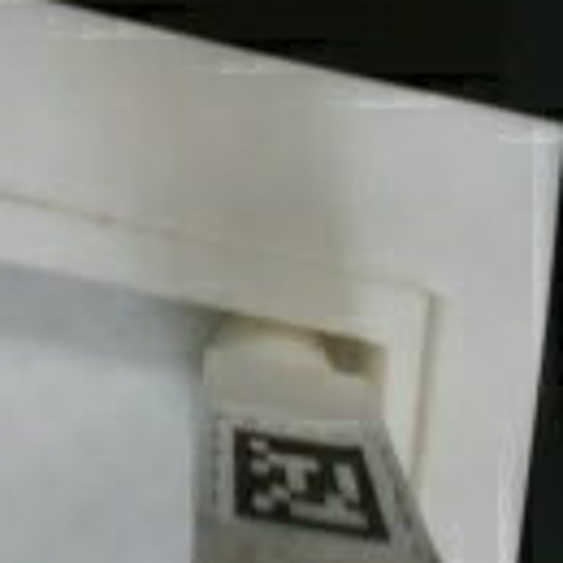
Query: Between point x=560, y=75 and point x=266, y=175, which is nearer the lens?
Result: Point x=266, y=175.
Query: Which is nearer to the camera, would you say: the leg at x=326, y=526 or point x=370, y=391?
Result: The leg at x=326, y=526.
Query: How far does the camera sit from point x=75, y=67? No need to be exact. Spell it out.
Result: Twelve centimetres.
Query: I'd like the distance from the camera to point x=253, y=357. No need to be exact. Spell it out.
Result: Thirteen centimetres.
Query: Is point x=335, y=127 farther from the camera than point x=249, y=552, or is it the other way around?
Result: Point x=335, y=127.
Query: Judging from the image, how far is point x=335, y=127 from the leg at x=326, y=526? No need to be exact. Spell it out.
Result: Five centimetres.
